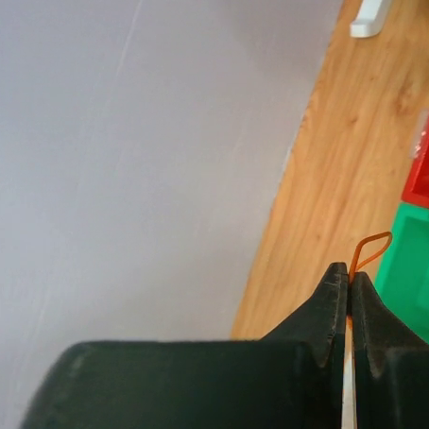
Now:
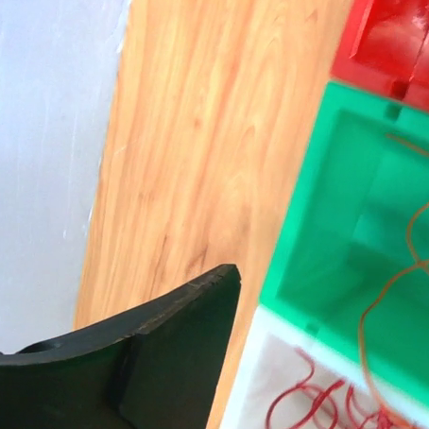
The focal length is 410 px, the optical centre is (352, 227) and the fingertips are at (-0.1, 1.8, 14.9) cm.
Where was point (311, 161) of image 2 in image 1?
[389, 251]
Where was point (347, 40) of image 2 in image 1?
[409, 182]
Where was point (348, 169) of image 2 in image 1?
[411, 252]
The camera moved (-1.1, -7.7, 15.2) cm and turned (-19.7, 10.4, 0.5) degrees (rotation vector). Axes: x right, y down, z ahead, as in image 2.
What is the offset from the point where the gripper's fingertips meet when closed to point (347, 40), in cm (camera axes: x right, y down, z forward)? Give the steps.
Same point in image 1: (409, 182)
Lens distortion: small, but the parallax is too slight for a reliable depth
Depth by eye ≈ 17.6 cm
Right of the camera = (x − centre x) × depth / focal length = (347 − 352) × 17.6 / 410 = -0.2 cm
Down from the camera = (y − centre y) × depth / focal length = (40 − 227) × 17.6 / 410 = -8.0 cm
Offset = (right, down, depth) − fingertips = (-0.2, -8.0, 17.6) − (-0.1, 1.8, 14.9) = (-0.1, -9.8, 2.7) cm
Between the fingers? no
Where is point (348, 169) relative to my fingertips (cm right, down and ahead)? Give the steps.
Same point in image 1: (411, 252)
Lens distortion: small
Without the rotation = (411, 252) rotated by (19.7, -10.4, -0.5) degrees = (336, 108)
Disparity in y = 108 − 169 = -61 px
Pixels from centre = 108 − 227 = -119 px
Depth = (focal length × move down − pixels from centre × move ahead) / disparity = (410 × (-7.7) − (-119) × 15.2) / (-61) = (-3157 − (-1808.8)) / (-61) = -1348.2 / (-61) = 22.1 cm
Right of the camera = (x − centre x) × depth / focal length = (348 − 352) × 22.1 / 410 = -0.2 cm
Down from the camera = (y − centre y) × depth / focal length = (169 − 227) × 22.1 / 410 = -3.1 cm
Offset = (right, down, depth) − fingertips = (-0.2, -3.1, 22.1) − (-0.1, 1.8, 14.9) = (-0.1, -4.9, 7.2) cm
Between the fingers? no
